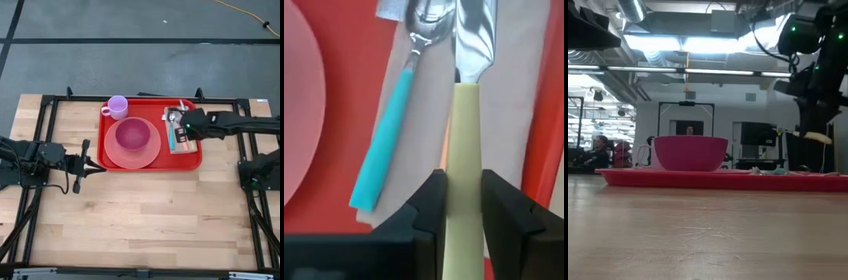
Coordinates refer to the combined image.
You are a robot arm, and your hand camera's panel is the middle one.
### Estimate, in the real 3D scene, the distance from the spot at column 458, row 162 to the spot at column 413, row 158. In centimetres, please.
9.6 centimetres

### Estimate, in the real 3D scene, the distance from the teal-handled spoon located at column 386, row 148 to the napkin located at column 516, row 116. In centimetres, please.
10.2 centimetres

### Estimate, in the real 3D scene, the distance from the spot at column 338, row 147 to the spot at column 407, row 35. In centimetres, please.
11.2 centimetres

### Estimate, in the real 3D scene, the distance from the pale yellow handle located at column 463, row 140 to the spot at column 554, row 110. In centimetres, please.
11.2 centimetres

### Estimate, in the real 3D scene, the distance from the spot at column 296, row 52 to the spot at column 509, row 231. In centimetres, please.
23.0 centimetres

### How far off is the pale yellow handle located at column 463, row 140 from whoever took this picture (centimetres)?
10.3 centimetres

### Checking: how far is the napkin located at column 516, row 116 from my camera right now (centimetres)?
18.8 centimetres

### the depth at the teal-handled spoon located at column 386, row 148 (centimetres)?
19.4 centimetres

